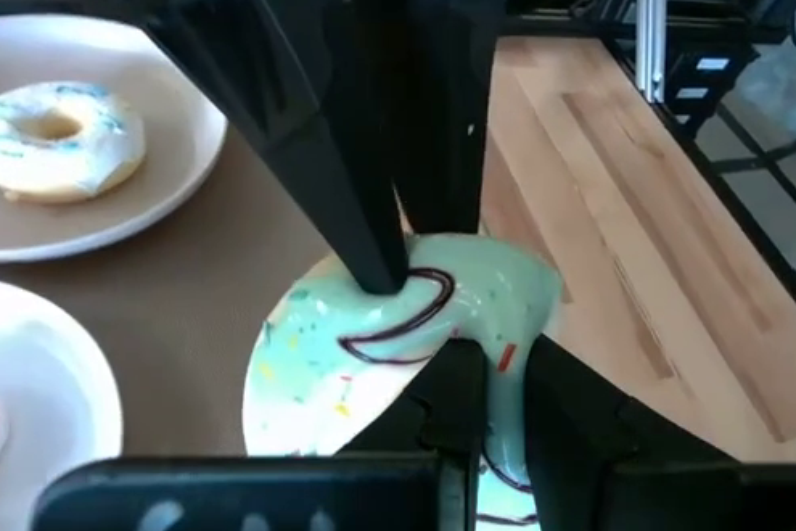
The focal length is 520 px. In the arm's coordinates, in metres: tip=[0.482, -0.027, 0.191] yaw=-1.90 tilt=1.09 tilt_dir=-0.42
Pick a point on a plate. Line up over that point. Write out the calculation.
Plate: pixel (10, 52)
Going straight down, the gripper lands at: (510, 357)
Error right in the image ≈ -0.298 m
Error up in the image ≈ 0.280 m
Image right, in the arm's axes = (cos(yaw), sin(yaw)) = (cos(-1.90), sin(-1.90)) = (-0.323, -0.946)
Image up, in the arm's axes = (-sin(yaw), cos(yaw)) = (0.946, -0.323)
Move = error right × image right + error up × image up = -0.298 × (-0.323, -0.946) + 0.280 × (0.946, -0.323) = (0.361, 0.191) m
New position = tip + move = (0.482, -0.027) + (0.361, 0.191) = (0.843, 0.164) m
Distance to move = √(0.361² + 0.191²) = 0.408 m
Lined up before the move (within 0.02 m)? 0.408 ≥ 0.02, so no
